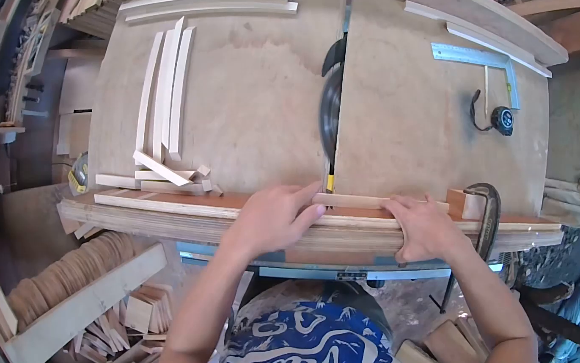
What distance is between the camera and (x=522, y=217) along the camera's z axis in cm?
48.9

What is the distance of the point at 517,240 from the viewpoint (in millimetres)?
383

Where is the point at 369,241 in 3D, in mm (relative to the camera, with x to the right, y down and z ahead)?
(125, 95, 392)

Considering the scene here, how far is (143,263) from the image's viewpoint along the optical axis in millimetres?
1194

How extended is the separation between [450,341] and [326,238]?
1809 millimetres

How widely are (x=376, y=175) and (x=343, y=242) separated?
0.544ft

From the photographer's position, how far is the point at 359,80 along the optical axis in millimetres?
470

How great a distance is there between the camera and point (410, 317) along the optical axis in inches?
61.57

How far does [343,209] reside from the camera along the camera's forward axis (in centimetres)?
46.8

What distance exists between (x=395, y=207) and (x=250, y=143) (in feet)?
0.947

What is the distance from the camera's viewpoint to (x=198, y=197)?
481 millimetres

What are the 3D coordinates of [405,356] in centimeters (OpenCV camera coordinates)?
(77.6, 126.2, 141.6)

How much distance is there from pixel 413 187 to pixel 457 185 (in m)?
0.114

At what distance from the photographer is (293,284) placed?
61.9 cm

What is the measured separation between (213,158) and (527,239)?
0.701 m

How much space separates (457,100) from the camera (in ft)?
1.539

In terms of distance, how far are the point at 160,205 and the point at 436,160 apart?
1.767 ft

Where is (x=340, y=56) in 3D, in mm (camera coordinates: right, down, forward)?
(93, -257, 481)
